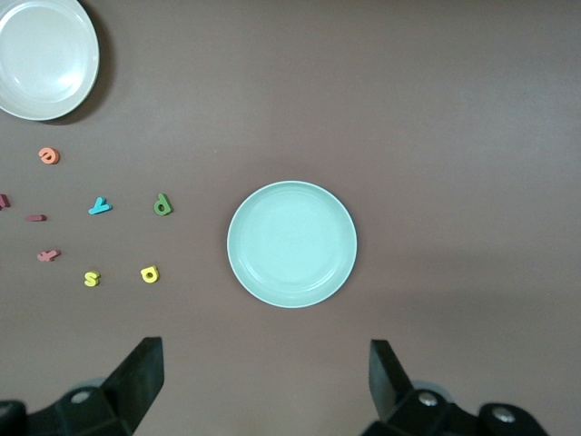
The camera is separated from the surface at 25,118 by fifty-three centimetres.
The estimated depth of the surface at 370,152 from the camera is fifty-four centimetres.
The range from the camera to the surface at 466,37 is fifty-one centimetres.
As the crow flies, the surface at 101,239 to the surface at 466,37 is sixty-five centimetres.
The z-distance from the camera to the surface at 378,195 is fifty-five centimetres.
